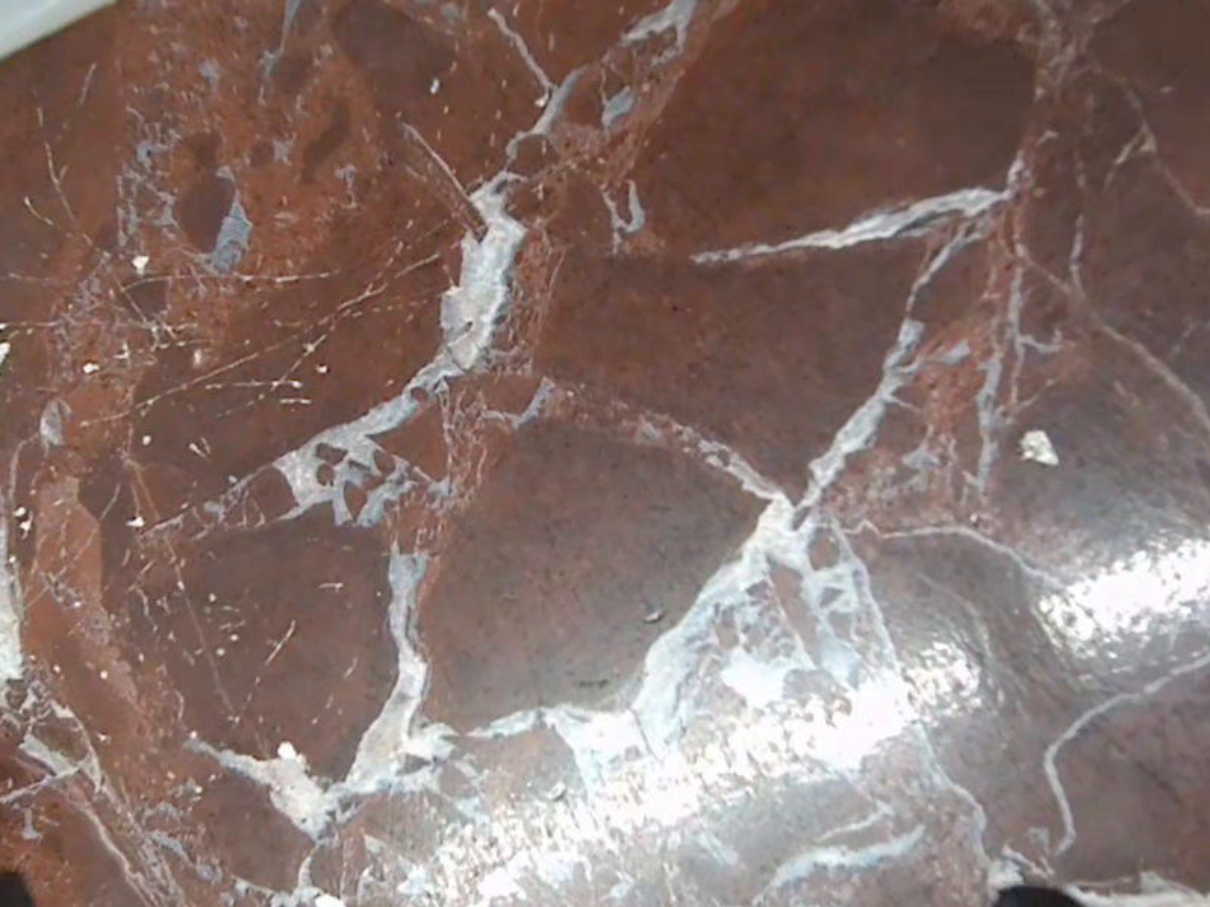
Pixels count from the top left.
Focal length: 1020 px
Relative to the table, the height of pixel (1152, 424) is 0 cm.
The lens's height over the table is 21 cm.
